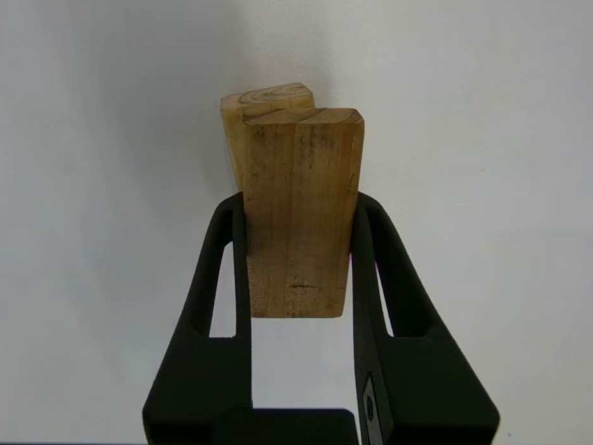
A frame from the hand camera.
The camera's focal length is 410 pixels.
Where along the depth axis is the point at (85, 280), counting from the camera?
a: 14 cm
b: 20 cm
b: 20 cm
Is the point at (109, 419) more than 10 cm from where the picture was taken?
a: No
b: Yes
b: Yes
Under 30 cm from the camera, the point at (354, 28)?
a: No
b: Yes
b: Yes
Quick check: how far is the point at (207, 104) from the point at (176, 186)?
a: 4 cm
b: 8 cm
a: 4 cm
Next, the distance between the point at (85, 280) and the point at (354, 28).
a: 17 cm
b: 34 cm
a: 17 cm
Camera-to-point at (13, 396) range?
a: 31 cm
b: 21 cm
b: 21 cm
